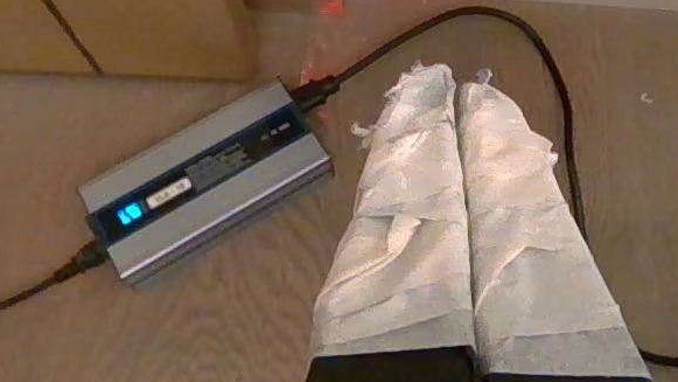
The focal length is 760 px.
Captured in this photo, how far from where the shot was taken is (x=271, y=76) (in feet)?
2.650

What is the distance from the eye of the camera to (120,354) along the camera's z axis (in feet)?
2.357

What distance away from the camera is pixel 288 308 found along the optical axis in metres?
0.722

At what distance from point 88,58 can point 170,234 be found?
0.204 m

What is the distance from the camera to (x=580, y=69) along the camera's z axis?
0.788 meters

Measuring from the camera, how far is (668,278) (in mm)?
713

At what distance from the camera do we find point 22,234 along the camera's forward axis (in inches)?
30.01

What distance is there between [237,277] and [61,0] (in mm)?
294

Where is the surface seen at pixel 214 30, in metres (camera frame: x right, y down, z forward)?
(-0.114, -0.146, 0.690)

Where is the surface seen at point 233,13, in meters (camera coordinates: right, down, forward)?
(-0.094, -0.159, 0.677)

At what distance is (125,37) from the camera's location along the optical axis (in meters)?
0.714

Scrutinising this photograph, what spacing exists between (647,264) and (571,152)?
12.8 centimetres

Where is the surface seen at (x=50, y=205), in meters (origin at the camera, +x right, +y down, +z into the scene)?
(-0.285, 0.013, 0.771)

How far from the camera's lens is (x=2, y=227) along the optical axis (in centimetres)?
76.5

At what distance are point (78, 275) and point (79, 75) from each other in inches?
8.20

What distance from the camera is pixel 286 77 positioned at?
807 millimetres

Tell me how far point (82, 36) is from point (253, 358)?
1.104ft

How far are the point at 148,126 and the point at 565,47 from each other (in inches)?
17.57
